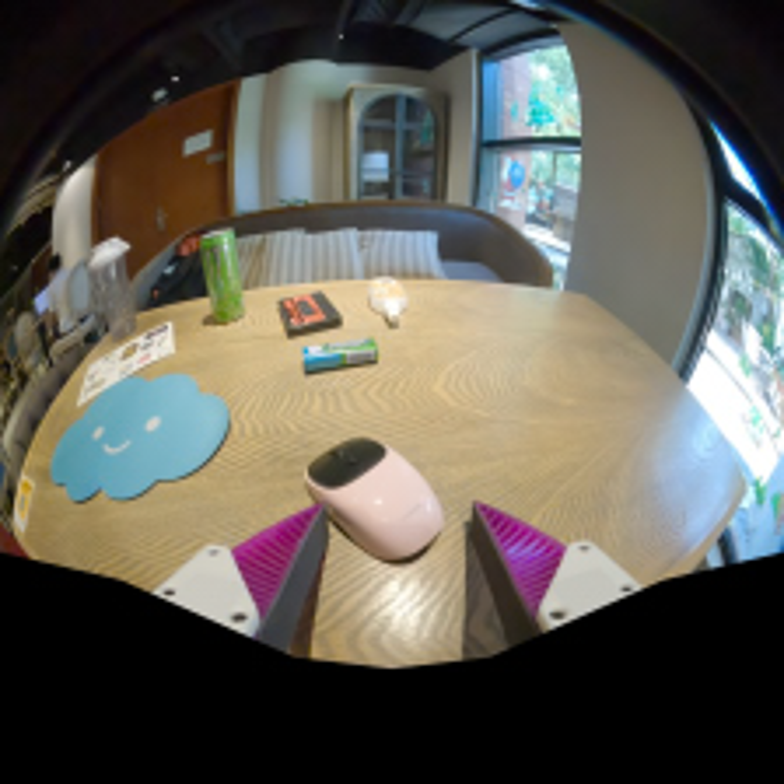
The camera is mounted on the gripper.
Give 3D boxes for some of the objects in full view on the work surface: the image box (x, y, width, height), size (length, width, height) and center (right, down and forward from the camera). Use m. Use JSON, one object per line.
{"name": "pink computer mouse", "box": [304, 438, 140, 122], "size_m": [0.087, 0.056, 0.034], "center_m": [-0.011, 0.072, 0.191]}

